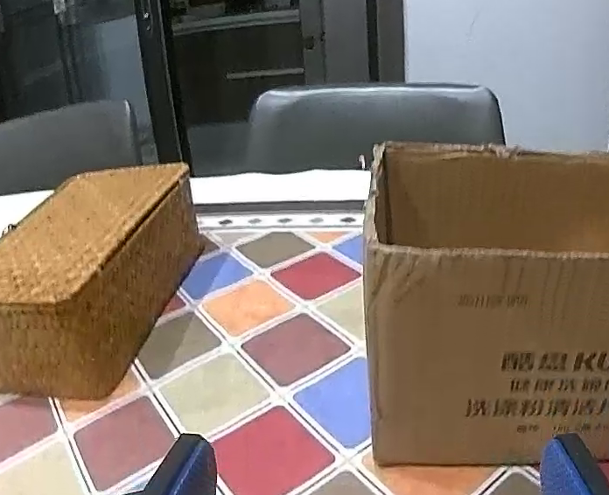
From the camera, how far is pixel (577, 477)? No need to be exact.
Answer: 9 centimeters
Quick check: how far is pixel (72, 120) from pixel (577, 477)? No need to be exact.
Answer: 100 centimeters
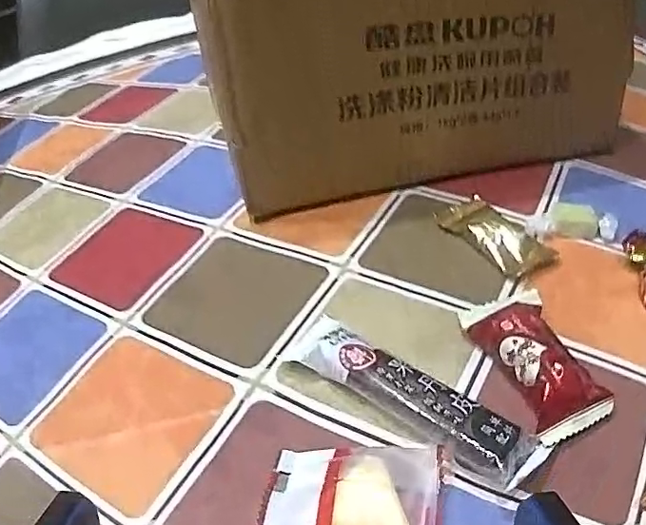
From the camera, how far is pixel (130, 196)? No need to be exact.
Answer: 35 centimeters
Quick check: how far is pixel (203, 330) from pixel (227, 379)? No need to be exact.
Answer: 3 centimeters
